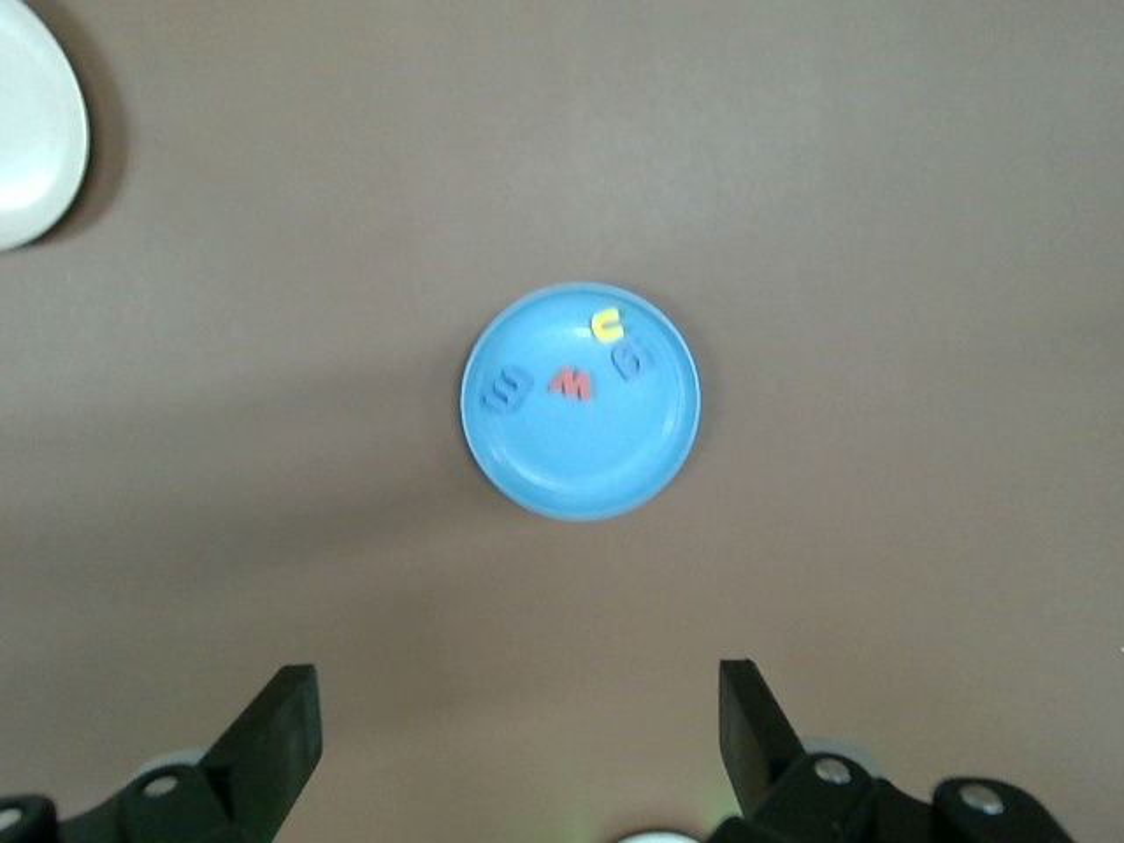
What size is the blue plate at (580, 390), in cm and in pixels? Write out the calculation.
Actual size ≈ 19.8 cm
Opposite edges: (461, 401), (699, 401)
Size in pixels = 699 - 461 = 238 px
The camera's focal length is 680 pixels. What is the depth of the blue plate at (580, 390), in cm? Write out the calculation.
Depth = focal length · actual size / size in pixels = 680 · 19.8 / 238 = 56.6 cm
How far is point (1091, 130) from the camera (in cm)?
53.9
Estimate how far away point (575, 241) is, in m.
0.555
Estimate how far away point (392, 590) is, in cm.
62.5
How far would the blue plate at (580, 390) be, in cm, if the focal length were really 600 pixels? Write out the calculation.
Depth = focal length · actual size / size in pixels = 600 · 19.8 / 238 = 49.9 cm
